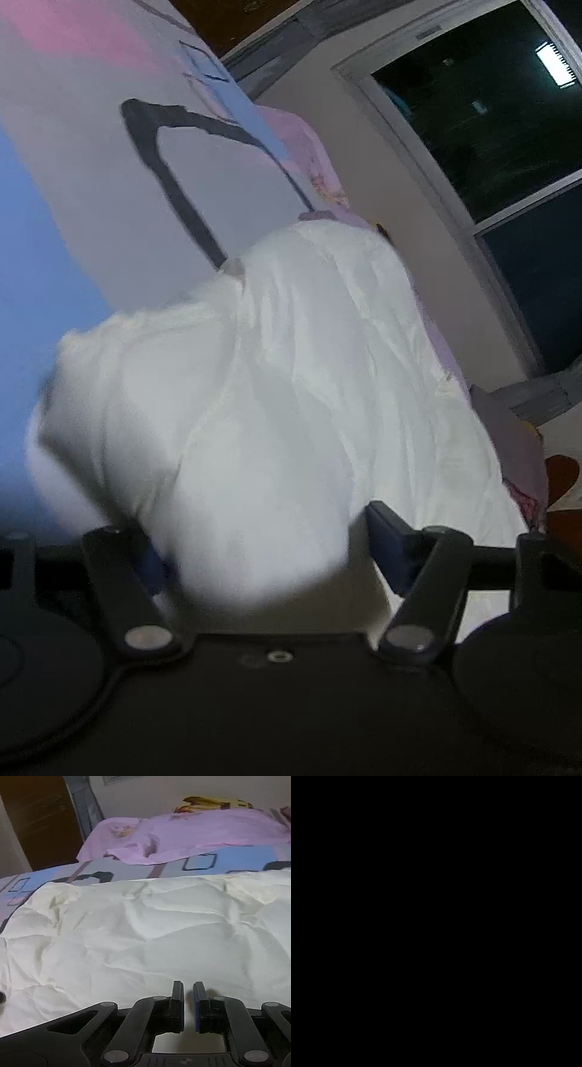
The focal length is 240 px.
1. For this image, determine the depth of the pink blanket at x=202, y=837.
63.2 cm
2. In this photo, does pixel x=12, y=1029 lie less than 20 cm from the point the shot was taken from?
nope
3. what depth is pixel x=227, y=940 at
19.9 cm
